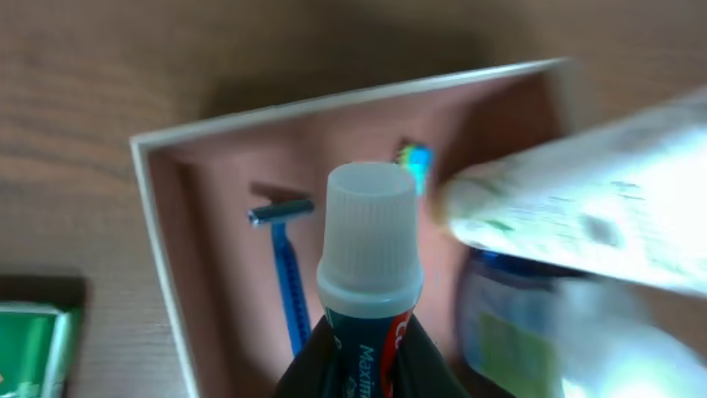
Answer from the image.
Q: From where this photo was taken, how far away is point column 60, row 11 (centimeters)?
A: About 21.7 centimeters.
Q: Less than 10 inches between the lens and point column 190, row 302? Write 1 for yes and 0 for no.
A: 1
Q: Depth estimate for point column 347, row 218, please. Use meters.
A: 0.073 meters, roughly.
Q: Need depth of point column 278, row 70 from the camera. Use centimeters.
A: Its depth is about 24.5 centimeters.
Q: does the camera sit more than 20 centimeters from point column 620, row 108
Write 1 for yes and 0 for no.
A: 1
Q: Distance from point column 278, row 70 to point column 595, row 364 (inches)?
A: Somewhere around 8.6 inches.
